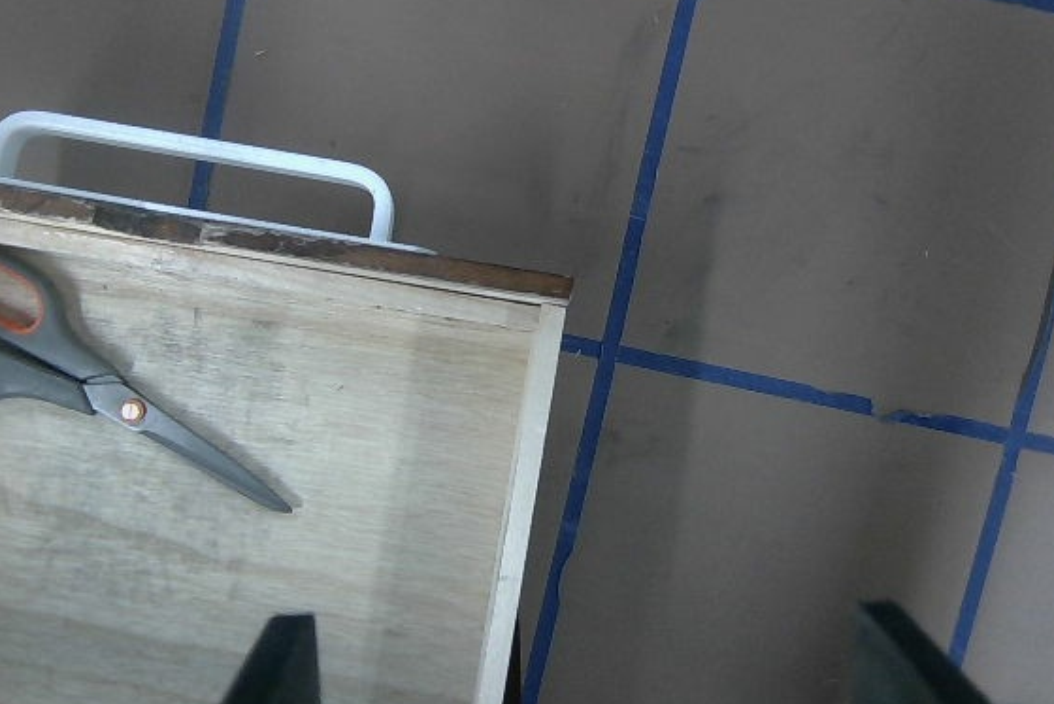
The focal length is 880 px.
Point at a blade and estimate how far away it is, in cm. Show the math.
Pixel: (108, 397)
Edge pixels: (87, 383), (289, 511)
Span in pixels = sqrt((289 - 87)**2 + (511 - 383)**2) = 239 px
True span ~ 10.2 cm
Distance = focal length * true span / span in pixels = 880 * 10.2 / 239 = 37.6 cm
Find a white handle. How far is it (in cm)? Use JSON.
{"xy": [16, 129], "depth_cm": 34.9}
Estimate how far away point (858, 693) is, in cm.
14.2
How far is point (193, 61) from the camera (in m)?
0.481
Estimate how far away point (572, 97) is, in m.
0.481
